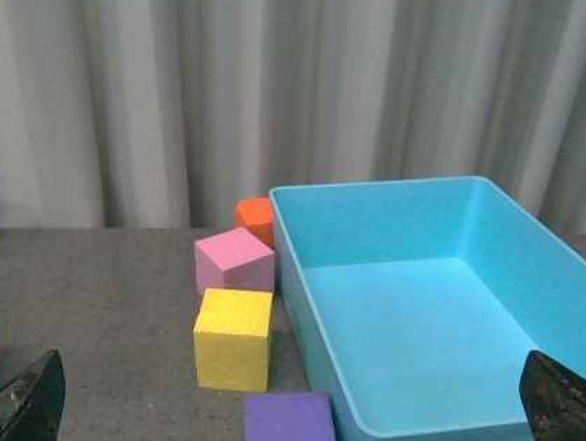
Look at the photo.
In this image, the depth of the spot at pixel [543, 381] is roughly 0.097 meters.
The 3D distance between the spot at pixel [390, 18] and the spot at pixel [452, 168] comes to 0.198 meters.
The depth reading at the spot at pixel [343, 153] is 0.706 meters.
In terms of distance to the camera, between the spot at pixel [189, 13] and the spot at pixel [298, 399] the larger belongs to the spot at pixel [189, 13].
